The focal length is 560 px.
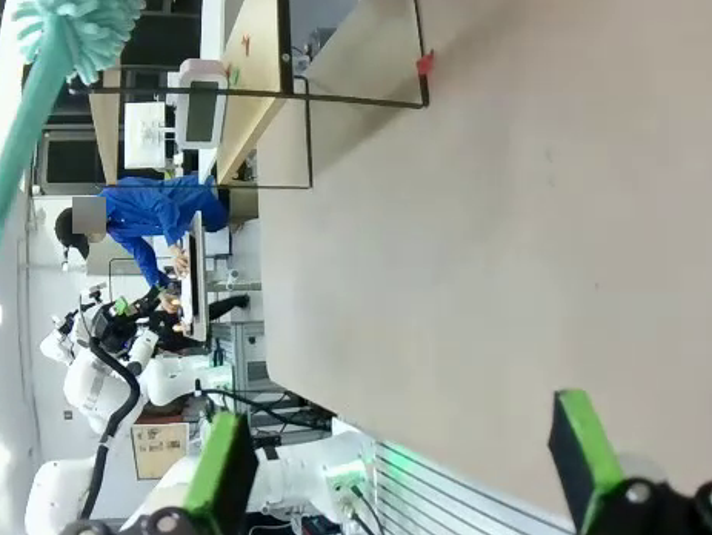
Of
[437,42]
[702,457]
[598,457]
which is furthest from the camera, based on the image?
[437,42]

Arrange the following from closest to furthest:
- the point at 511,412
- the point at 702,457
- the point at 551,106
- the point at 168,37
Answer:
the point at 702,457 < the point at 551,106 < the point at 511,412 < the point at 168,37

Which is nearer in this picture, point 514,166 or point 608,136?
point 608,136

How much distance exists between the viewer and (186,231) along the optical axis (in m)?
2.60

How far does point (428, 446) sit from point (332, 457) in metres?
0.50

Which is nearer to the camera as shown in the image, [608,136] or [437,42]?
[608,136]

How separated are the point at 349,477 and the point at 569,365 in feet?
2.44

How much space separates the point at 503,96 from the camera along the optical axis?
464mm

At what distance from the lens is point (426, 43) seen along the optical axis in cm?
57.4

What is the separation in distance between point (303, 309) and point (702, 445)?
2.638 ft

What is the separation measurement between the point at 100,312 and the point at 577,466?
3.734 feet

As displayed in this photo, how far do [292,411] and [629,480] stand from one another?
2.66 metres

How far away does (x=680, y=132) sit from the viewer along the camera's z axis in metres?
0.30

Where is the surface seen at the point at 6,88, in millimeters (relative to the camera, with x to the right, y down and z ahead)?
(-3379, -1744, 4512)

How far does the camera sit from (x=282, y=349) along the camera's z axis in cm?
118.5

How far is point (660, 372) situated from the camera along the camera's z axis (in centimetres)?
32.3

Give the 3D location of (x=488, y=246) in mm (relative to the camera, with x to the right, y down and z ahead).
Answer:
(121, -19, 500)

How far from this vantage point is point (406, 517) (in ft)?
2.97

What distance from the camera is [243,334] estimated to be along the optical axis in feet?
8.71

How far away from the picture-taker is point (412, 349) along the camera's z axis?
641mm

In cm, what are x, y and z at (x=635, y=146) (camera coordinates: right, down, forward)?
(18.7, -7.9, 33.5)

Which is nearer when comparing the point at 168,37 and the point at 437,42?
the point at 437,42

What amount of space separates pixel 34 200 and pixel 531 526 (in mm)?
5797
